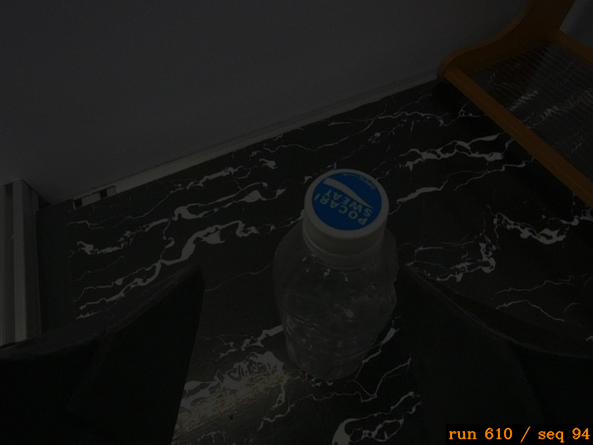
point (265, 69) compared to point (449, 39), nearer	Point (265, 69).
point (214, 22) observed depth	36.8 cm.
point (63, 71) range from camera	34.6 cm.
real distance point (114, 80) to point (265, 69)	16.7 cm.
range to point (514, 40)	46.0 cm.
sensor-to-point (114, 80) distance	37.2 cm.
